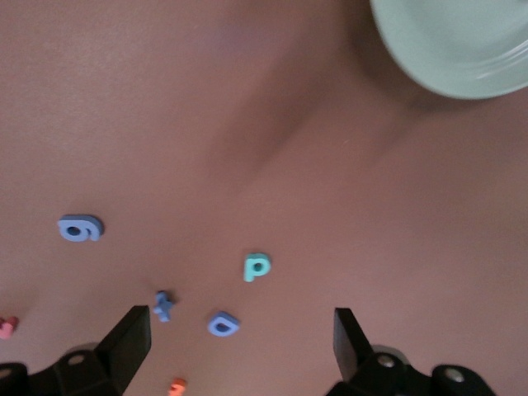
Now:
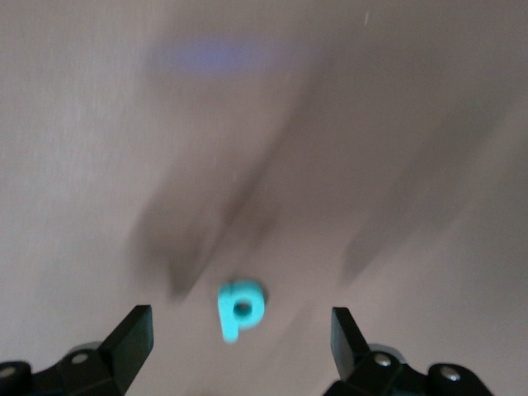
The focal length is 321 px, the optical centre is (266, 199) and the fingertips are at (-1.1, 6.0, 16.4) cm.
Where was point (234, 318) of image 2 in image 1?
[253, 270]
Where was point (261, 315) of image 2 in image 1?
[267, 271]
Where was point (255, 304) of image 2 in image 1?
[265, 264]
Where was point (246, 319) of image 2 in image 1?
[259, 272]
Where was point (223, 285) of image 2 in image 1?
[249, 254]
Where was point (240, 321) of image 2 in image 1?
[255, 272]
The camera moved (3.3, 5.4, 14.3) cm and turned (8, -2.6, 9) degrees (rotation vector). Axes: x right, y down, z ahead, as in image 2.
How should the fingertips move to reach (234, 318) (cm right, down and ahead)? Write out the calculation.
Match in image 1: (253, 270)
Lens distortion: small
Corrected for the turn = (253, 270) rotated by (-8, 2.6, -9) degrees = (283, 319)
Shift in x = 283 - 234 = 49 px
Pixels from centre = 283 - 266 = 17 px
Depth = (focal length · move right - pixels from centre · move ahead) / shift = (321 · 3.3 - 17 · 14.3) / 49 = (1059.3 - 243.1) / 49 = 816.2 / 49 = 16.7 cm
Right of the camera = (x - centre x) · depth / focal length = (234 - 266) · 16.7 / 321 = -1.7 cm
Down from the camera = (y - centre y) · depth / focal length = (318 - 199) · 16.7 / 321 = 6.2 cm
Offset = (right, down, depth) - fingertips = (-1.7, 6.2, 16.7) - (-1.1, 6.0, 16.4) = (-0.6, 0.2, 0.3) cm
Would closing now pinch that exact spot? yes
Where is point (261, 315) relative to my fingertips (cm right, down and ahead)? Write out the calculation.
Match in image 1: (267, 271)
Lens distortion: small
Corrected for the turn = (267, 271) rotated by (-8, 2.6, -9) degrees = (297, 318)
Shift in x = 297 - 261 = 36 px
Pixels from centre = 297 - 266 = 31 px
Depth = (focal length · move right - pixels from centre · move ahead) / shift = (321 · 3.3 - 31 · 14.3) / 36 = (1059.3 - 443.3) / 36 = 616 / 36 = 17.1 cm
Right of the camera = (x - centre x) · depth / focal length = (261 - 266) · 17.1 / 321 = -0.3 cm
Down from the camera = (y - centre y) · depth / focal length = (315 - 199) · 17.1 / 321 = 6.2 cm
Offset = (right, down, depth) - fingertips = (-0.3, 6.2, 17.1) - (-1.1, 6.0, 16.4) = (0.8, 0.2, 0.7) cm
Would closing now pinch that exact spot? maybe
